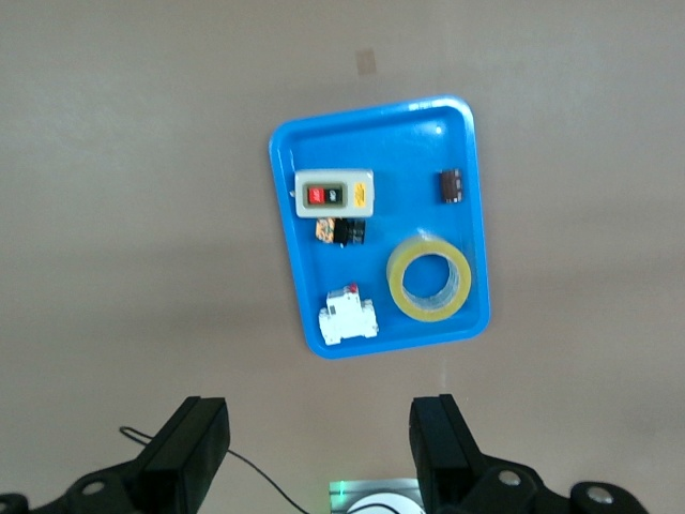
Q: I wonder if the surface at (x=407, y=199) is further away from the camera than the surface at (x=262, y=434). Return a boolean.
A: false
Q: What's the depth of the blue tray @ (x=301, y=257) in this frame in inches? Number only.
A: 22.2
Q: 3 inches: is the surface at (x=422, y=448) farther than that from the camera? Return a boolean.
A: true
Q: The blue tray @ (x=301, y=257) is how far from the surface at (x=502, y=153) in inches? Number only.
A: 12.1
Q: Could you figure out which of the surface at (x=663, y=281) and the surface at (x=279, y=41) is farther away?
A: surface at (x=663, y=281)
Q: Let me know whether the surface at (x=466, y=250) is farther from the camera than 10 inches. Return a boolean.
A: true
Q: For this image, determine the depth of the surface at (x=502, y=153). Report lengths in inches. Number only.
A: 22.0
